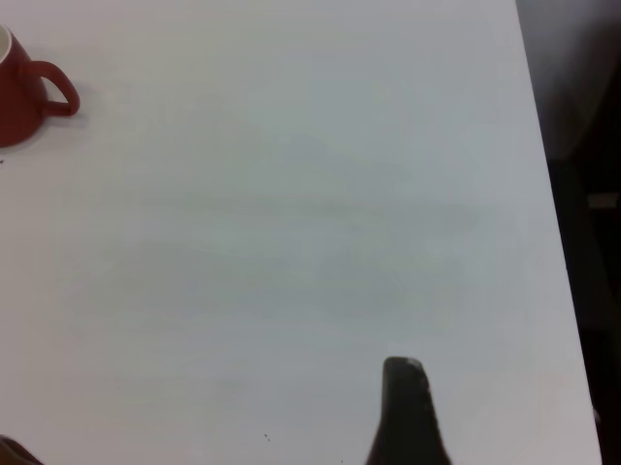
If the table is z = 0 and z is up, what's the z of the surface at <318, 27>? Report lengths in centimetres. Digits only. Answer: 0.0
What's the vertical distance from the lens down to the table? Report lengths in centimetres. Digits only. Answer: 46.4
